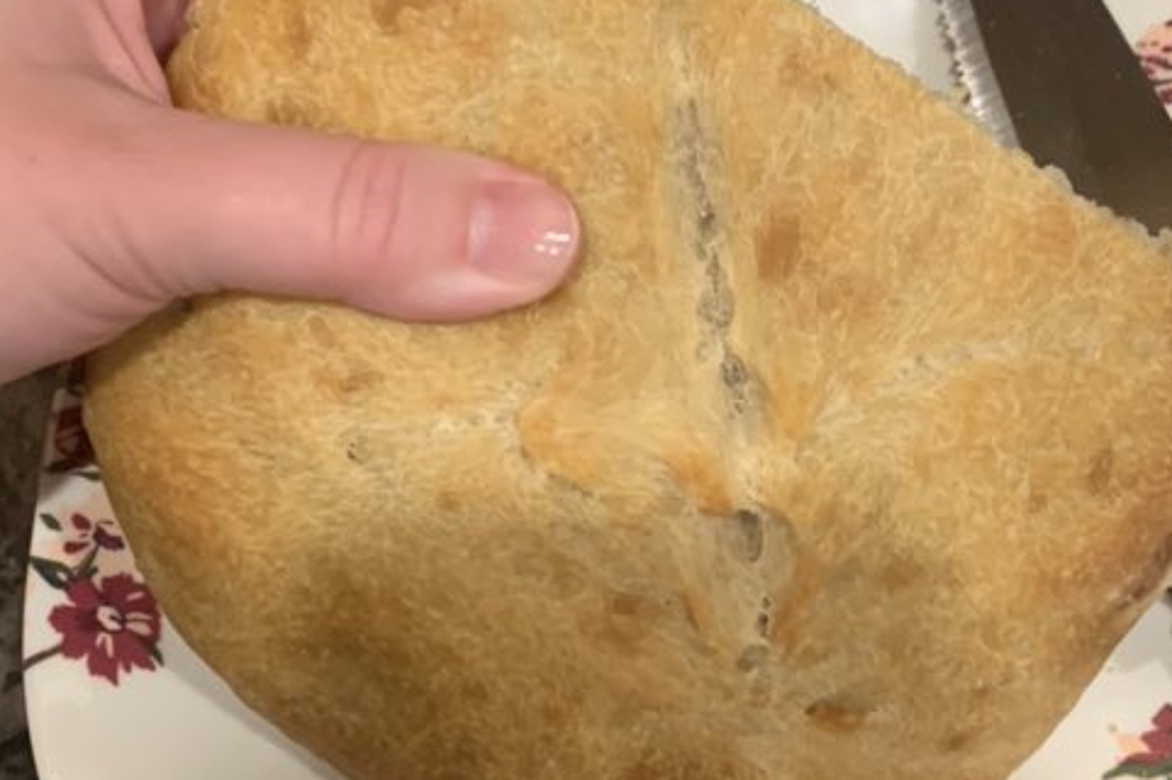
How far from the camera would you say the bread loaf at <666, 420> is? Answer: about 41.4 cm
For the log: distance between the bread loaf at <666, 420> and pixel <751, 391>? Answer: about 1.5 cm
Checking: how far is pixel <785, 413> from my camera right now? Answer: about 41.7 cm
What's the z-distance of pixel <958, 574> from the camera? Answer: about 41.1 cm
